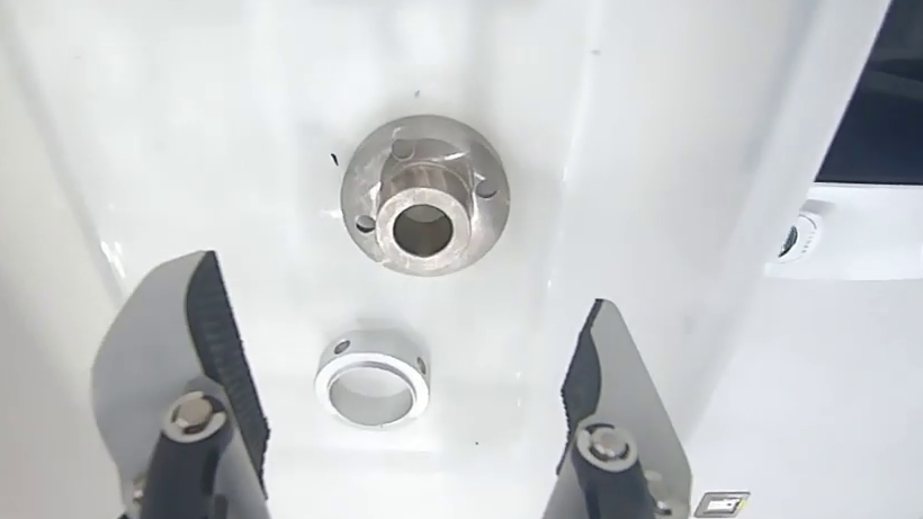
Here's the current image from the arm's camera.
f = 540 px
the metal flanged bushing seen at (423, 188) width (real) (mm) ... 55
